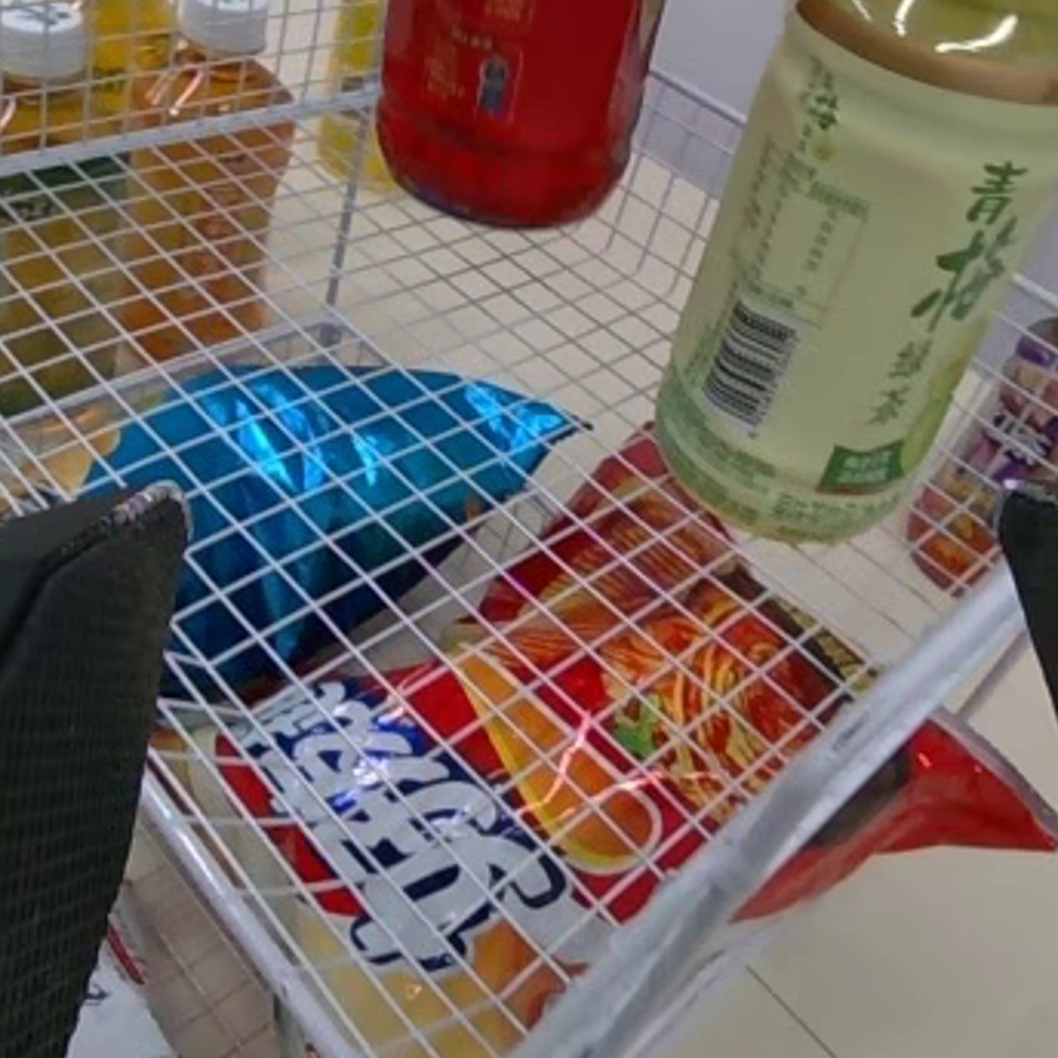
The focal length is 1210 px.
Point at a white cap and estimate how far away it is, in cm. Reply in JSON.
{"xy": [226, 16], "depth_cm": 39.5}
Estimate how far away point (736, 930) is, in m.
0.274
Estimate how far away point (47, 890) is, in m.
0.073
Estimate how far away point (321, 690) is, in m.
0.281
